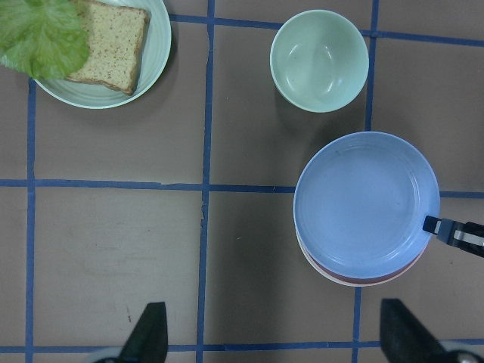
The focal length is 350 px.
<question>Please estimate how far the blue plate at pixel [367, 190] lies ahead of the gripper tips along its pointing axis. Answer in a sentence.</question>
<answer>The axial distance from the jaws to the blue plate at pixel [367, 190] is 37.4 cm.</answer>
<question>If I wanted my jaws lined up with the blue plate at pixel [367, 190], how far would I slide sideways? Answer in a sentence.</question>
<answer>The left-right offset of the blue plate at pixel [367, 190] with respect to the end effector is 17.1 cm to the right.</answer>
